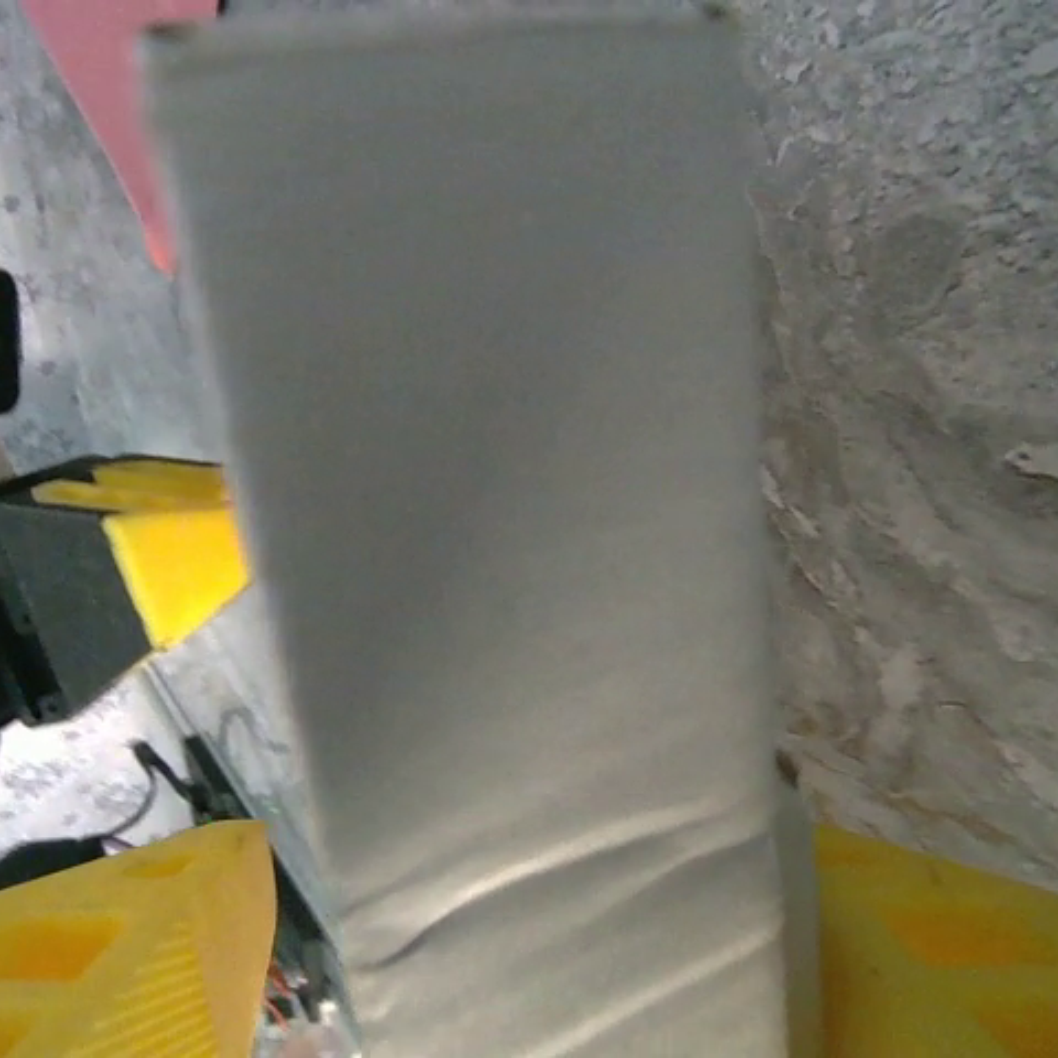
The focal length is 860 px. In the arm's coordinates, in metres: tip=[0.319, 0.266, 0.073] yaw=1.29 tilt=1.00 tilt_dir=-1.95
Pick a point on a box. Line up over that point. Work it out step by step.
Box: at (486, 552)
Going straight down, the gripper lands at: (832, 695)
Error right in the picture ≈ 0.017 m, after correcting for the viewing angle (in raw pixels, the point is left of the landing spot)
Error up in the picture ≈ 0.043 m
Picture right, in the arm's axes = (cos(yaw), sin(yaw)) = (cos(1.29), sin(1.29)) = (0.277, 0.961)
Picture up, in the arm's axes = (-sin(yaw), cos(yaw)) = (-0.961, 0.277)
Move = error right * picture right + error up * picture up = 0.017 * (0.277, 0.961) + 0.043 * (-0.961, 0.277) = (-0.037, 0.028) m
Target = tip + move = (0.319, 0.266) + (-0.037, 0.028) = (0.282, 0.294) m
Distance to move = sqrt((-0.037)^2 + 0.028^2) = 0.046 m
Lined up to begin with (within 0.02 m)? 0.046 >= 0.02, so no
